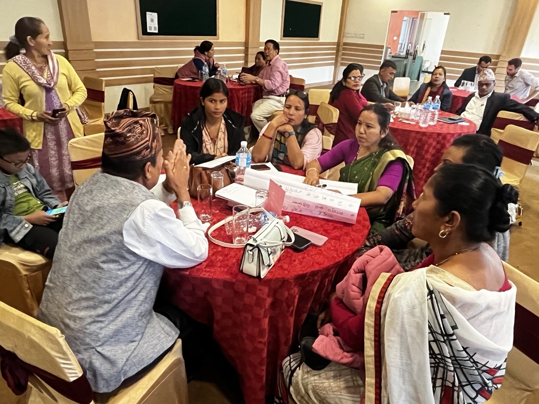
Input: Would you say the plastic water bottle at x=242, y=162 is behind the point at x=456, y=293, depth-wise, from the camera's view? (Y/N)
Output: Y
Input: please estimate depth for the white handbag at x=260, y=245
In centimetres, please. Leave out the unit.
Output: 157
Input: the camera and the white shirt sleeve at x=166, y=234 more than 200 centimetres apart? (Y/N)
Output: N
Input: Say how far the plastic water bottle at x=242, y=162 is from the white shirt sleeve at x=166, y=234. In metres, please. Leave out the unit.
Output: 0.92
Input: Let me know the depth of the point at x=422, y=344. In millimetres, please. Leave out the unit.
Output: 1348
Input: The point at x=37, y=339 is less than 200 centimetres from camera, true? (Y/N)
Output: Y
